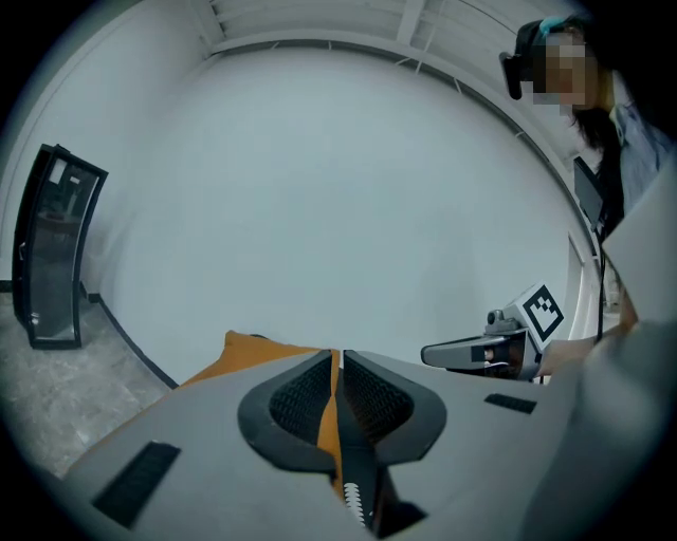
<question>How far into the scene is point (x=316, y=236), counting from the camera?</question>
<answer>615 mm</answer>
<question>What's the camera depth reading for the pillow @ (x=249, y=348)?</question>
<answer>448 mm</answer>
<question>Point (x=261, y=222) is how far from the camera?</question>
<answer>606 mm</answer>
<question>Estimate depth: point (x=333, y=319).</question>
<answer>606 mm</answer>
